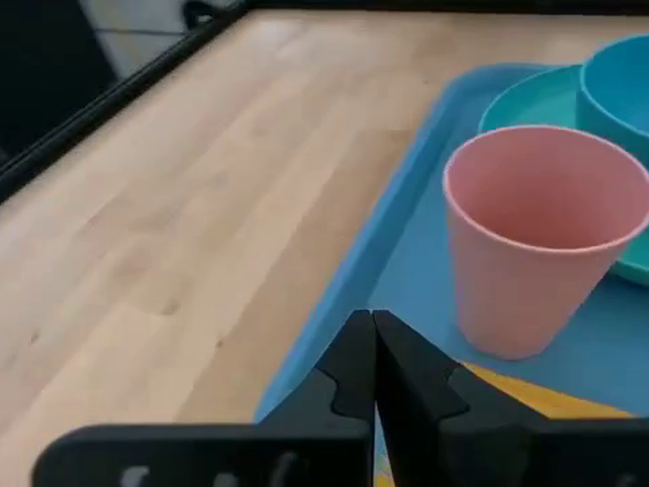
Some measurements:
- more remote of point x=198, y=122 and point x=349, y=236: point x=198, y=122
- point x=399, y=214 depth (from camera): 326 millimetres
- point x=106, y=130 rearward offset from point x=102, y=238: 131 millimetres
